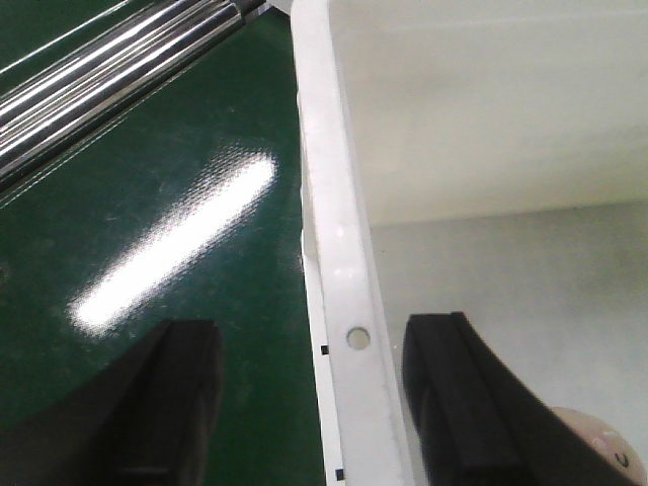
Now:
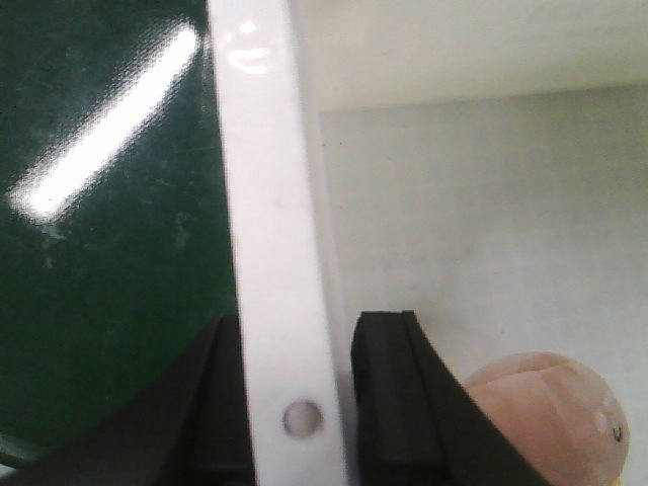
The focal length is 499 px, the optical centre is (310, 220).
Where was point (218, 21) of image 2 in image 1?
[305, 138]
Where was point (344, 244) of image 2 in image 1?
[393, 344]
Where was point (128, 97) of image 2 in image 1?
[211, 228]
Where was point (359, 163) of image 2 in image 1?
[403, 274]
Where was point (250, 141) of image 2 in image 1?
[324, 199]
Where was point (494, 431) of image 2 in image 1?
on the gripper
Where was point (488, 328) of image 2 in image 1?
hidden
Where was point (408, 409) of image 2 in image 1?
on the gripper
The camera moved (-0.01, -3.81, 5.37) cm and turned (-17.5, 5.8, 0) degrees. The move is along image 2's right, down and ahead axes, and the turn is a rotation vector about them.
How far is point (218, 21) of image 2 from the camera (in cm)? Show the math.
Match in image 1: (305, 138)
Lens distortion: small
Without the rotation = (305, 138) rotated by (17.5, -5.8, 0) degrees = (251, -34)
Disparity in y = -34 - 21 = -55 px
Pixels from centre = -34 - 220 = -254 px
Depth = (focal length * move down - pixels from centre * move ahead) / disparity = (499 * (-3.81) - (-254) * 5.37) / (-55) = (-1901.19 - (-1363.98)) / (-55) = -537.21 / (-55) = 9.8 cm
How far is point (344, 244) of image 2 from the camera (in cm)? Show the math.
Match in image 1: (393, 344)
Lens distortion: small
Without the rotation = (393, 344) rotated by (17.5, -5.8, 0) degrees = (340, 188)
Disparity in y = 188 - 244 = -56 px
Pixels from centre = 188 - 220 = -32 px
Depth = (focal length * move down - pixels from centre * move ahead) / disparity = (499 * (-3.81) - (-32) * 5.37) / (-56) = (-1901.19 - (-171.84)) / (-56) = -1729.35 / (-56) = 30.9 cm
